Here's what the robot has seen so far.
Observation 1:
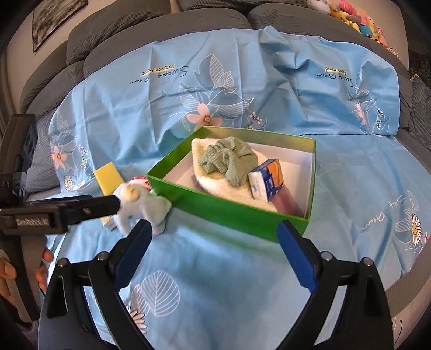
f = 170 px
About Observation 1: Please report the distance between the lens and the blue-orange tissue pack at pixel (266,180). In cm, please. ~23.5 centimetres
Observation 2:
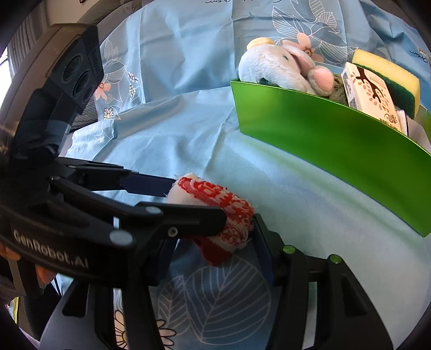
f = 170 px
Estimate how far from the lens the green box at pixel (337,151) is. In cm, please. ~11.4 centimetres
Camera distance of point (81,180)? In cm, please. ~9.4 centimetres
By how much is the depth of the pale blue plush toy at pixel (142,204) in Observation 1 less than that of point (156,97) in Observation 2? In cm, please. 15.4 centimetres
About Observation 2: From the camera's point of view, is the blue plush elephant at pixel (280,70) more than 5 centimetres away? yes
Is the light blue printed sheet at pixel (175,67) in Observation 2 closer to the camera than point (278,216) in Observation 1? no
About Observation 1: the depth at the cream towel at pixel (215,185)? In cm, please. ~23.8 centimetres
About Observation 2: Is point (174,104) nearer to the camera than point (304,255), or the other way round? point (304,255)
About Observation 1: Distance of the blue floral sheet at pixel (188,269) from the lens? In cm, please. ~20.6 centimetres
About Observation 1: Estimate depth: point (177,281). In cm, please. ~19.2 centimetres
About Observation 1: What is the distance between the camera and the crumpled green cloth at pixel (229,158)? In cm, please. ~24.2 centimetres
